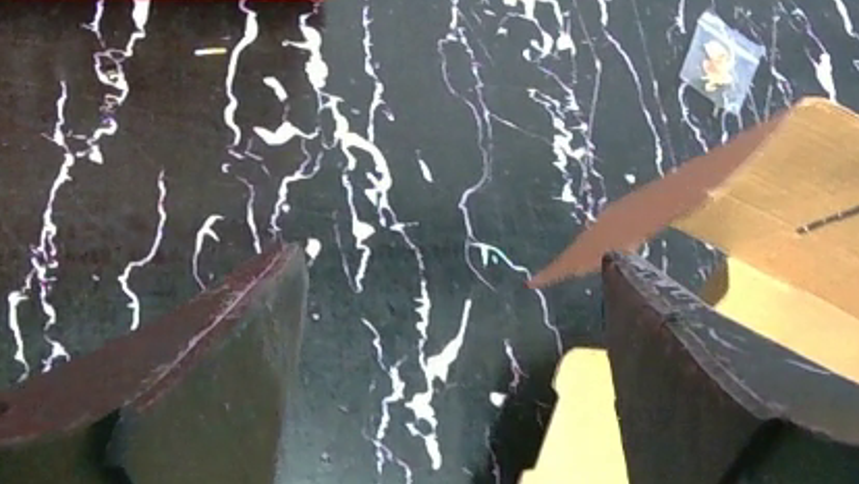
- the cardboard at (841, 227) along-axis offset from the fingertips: 72 millimetres
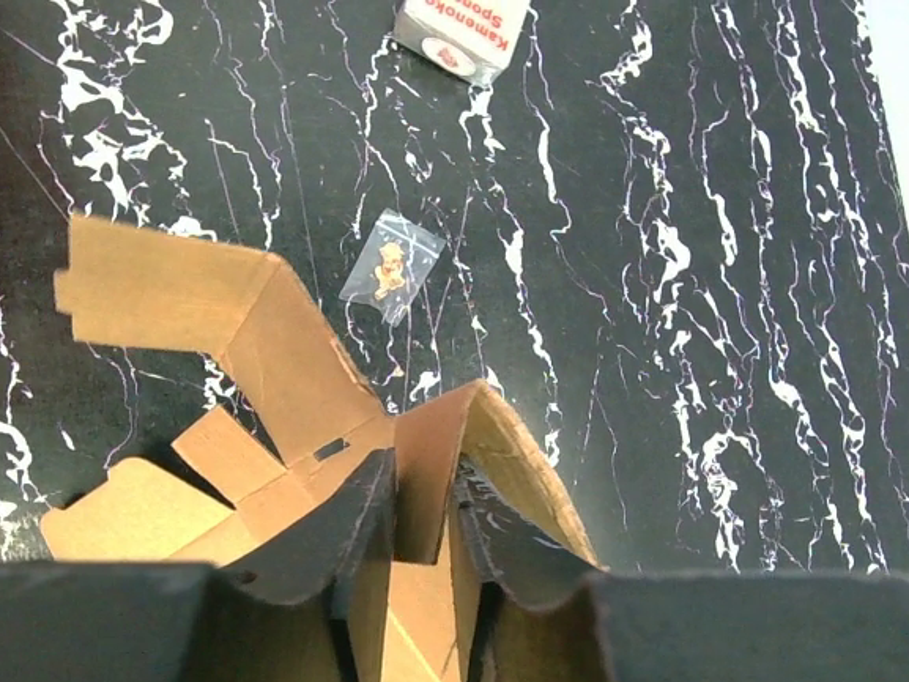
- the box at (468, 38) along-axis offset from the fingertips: 297 millimetres
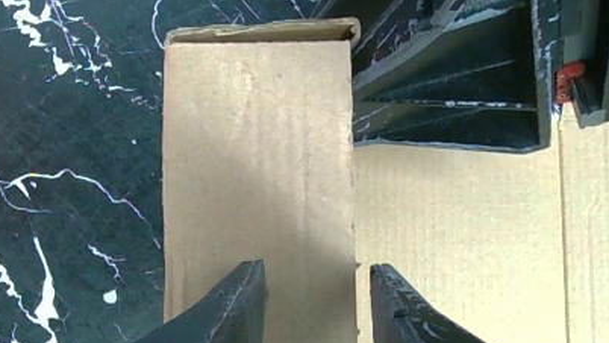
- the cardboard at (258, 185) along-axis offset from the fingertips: 21 millimetres
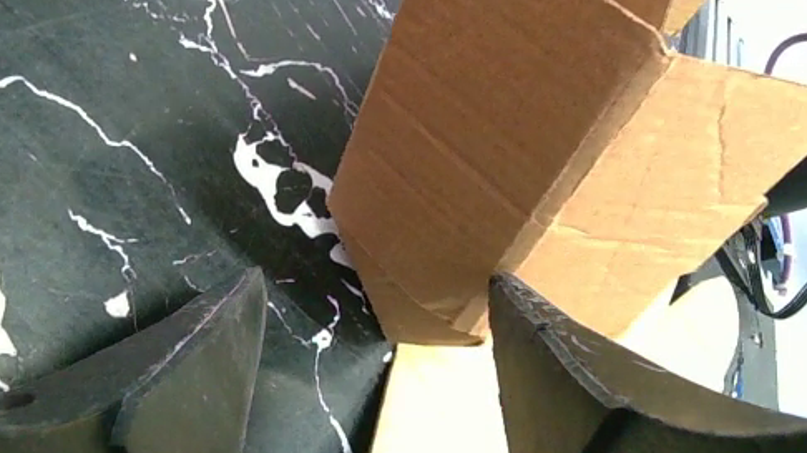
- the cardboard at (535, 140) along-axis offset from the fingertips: 10 millimetres
